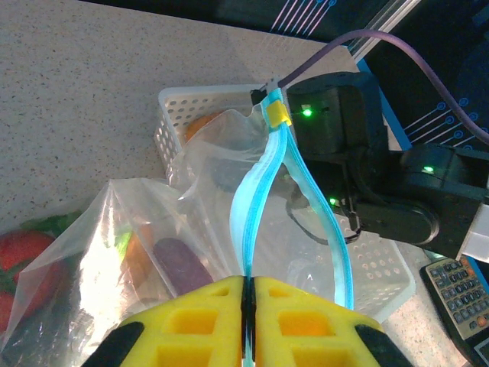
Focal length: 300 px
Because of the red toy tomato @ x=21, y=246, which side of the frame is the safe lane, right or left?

Right.

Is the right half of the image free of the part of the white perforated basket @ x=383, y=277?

No.

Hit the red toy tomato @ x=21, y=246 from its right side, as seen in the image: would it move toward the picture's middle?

No.

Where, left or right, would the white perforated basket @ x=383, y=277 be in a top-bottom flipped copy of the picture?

Right.

